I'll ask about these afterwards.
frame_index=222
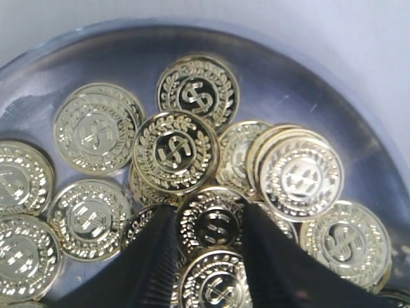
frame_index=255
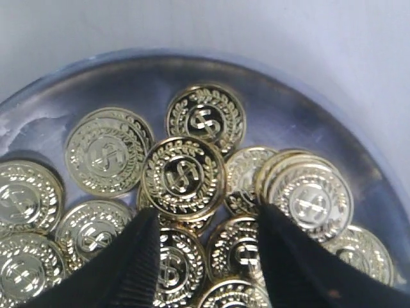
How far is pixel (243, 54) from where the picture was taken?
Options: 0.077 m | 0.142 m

0.142 m

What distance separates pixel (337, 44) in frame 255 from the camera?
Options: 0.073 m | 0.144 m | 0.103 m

0.144 m

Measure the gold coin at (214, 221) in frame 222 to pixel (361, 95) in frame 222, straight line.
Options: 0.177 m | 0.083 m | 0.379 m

0.083 m

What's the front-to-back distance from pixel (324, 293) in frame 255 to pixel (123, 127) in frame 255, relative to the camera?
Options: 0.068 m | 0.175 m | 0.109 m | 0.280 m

0.068 m

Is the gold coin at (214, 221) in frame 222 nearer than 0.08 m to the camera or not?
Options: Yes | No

No

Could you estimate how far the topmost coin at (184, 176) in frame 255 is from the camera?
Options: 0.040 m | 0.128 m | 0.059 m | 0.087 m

0.128 m

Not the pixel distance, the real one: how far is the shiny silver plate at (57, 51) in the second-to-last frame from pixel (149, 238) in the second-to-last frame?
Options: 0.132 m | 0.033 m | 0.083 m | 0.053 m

0.083 m

